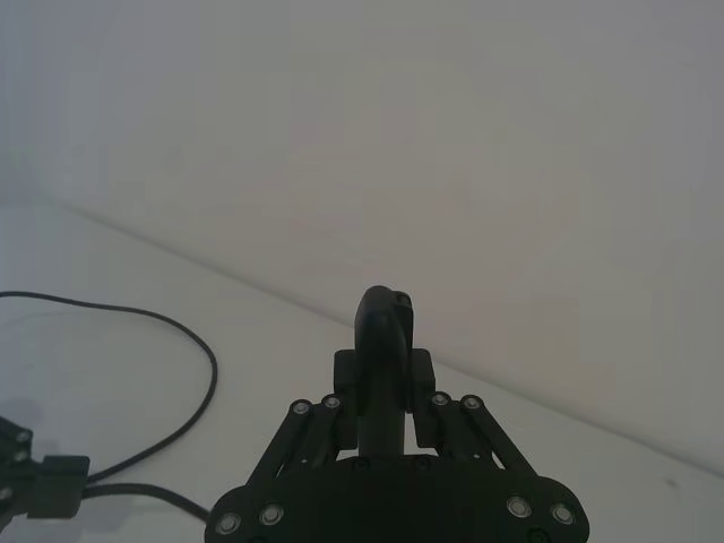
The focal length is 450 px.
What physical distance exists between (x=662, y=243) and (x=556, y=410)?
0.622 feet

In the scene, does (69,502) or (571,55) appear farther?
(571,55)

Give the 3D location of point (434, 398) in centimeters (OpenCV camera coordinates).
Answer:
(2.4, 4.3, 14.9)

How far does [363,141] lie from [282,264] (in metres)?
0.190

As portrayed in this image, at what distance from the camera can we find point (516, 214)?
0.383 metres

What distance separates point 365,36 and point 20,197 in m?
0.737

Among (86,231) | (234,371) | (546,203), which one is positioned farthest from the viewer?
(86,231)

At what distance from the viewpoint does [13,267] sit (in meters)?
0.542

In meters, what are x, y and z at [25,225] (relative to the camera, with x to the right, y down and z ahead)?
(-0.497, -0.066, 0.651)

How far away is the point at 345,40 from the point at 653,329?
0.361m

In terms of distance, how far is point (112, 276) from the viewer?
551mm

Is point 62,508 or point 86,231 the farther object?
point 86,231

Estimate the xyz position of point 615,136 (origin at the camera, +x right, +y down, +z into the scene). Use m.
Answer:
(0.186, -0.099, 0.326)

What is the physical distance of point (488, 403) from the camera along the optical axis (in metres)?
0.428

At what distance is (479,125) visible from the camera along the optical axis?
36.9 centimetres

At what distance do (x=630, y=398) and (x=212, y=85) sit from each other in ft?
1.720

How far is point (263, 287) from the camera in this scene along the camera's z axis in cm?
57.2

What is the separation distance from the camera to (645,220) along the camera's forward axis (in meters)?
0.337

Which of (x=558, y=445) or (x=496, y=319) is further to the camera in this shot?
(x=496, y=319)

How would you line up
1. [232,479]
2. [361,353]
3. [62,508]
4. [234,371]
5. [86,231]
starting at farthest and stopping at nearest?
1. [86,231]
2. [234,371]
3. [232,479]
4. [62,508]
5. [361,353]

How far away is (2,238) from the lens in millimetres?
609

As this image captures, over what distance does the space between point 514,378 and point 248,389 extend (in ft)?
0.849

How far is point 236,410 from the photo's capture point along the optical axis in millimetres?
377
